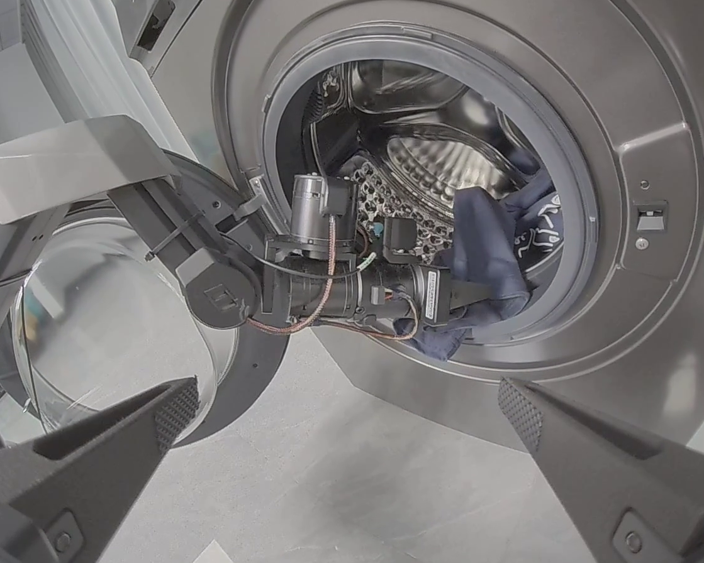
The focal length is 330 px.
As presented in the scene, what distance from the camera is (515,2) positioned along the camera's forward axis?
0.380ft

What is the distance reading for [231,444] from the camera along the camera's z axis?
760 millimetres

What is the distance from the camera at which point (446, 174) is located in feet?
1.796

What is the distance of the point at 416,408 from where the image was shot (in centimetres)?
60.9

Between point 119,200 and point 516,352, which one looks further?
point 516,352

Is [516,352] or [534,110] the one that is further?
[516,352]

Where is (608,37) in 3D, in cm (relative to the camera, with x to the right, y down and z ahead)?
(12.5, -10.9, 10.3)

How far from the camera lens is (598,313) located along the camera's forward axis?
230mm

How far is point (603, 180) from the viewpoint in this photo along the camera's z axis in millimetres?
159

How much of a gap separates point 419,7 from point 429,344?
0.294m

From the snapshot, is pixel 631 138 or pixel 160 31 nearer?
pixel 631 138

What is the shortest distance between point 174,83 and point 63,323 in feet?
1.095

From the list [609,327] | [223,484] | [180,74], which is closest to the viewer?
[609,327]

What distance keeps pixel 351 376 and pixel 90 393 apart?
0.483m

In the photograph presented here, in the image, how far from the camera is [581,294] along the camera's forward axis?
22.5 cm

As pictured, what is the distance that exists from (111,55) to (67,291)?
4.908 feet

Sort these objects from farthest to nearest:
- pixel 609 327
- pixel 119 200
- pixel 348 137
pixel 348 137 → pixel 609 327 → pixel 119 200

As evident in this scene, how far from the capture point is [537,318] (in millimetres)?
266

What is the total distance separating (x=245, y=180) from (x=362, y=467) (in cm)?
55.2

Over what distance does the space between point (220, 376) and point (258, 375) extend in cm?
6.9

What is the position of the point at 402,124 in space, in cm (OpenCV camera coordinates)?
(9.3, -27.5, 52.8)

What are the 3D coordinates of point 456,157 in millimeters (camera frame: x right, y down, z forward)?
(180, -206, 514)

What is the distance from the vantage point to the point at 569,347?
10.88 inches
